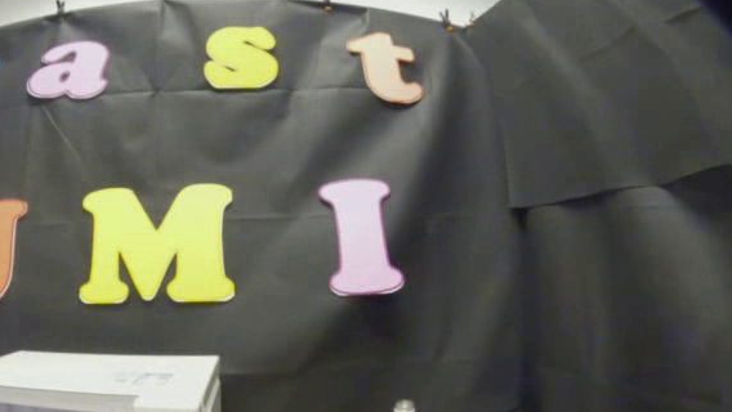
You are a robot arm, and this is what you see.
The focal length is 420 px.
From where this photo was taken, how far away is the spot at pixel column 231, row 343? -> Somewhere near 80.0 centimeters.
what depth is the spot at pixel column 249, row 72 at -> Approximately 103.0 centimeters.
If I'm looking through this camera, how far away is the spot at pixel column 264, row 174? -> Close to 95.8 centimeters.
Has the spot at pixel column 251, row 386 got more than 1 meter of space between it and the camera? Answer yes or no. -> No
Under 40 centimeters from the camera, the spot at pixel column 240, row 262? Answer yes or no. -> No
